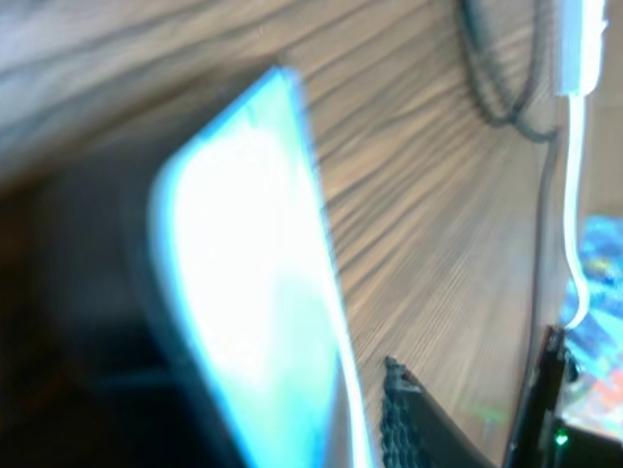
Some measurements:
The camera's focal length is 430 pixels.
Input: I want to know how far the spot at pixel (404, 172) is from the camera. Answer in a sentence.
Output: It's roughly 15.7 cm from the lens.
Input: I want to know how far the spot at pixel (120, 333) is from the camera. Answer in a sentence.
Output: It's roughly 7.0 cm from the lens.
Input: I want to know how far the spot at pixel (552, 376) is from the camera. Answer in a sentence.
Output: It's roughly 44.7 cm from the lens.
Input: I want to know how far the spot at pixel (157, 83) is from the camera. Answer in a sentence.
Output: It's roughly 7.9 cm from the lens.
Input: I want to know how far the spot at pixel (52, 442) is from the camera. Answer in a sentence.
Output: It's roughly 7.1 cm from the lens.
